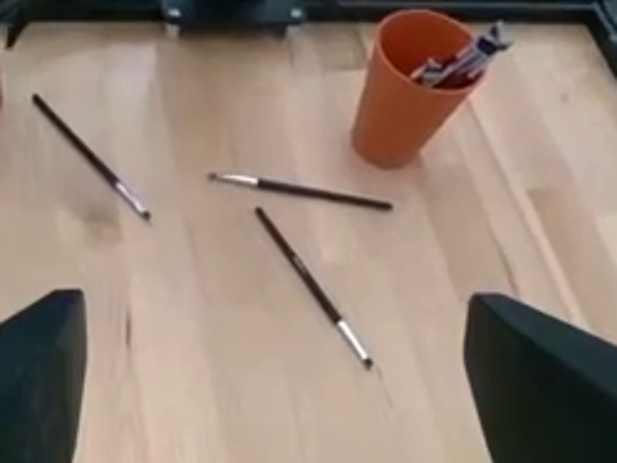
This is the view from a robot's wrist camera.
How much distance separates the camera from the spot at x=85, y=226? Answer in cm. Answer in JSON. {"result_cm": 55.5}
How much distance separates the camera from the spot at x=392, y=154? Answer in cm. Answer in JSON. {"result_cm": 63.7}
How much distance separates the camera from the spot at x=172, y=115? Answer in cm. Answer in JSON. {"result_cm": 62.7}
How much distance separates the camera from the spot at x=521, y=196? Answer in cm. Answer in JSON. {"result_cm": 67.3}
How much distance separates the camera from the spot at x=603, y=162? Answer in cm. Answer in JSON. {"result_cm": 71.8}
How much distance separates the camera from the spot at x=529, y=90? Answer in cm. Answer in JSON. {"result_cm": 74.4}
